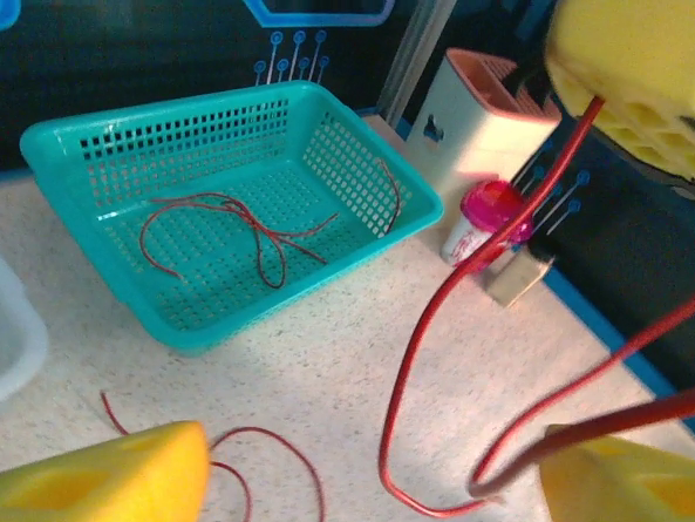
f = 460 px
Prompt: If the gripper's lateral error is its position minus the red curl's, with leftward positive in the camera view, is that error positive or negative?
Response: negative

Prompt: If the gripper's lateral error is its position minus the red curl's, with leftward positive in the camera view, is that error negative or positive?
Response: negative

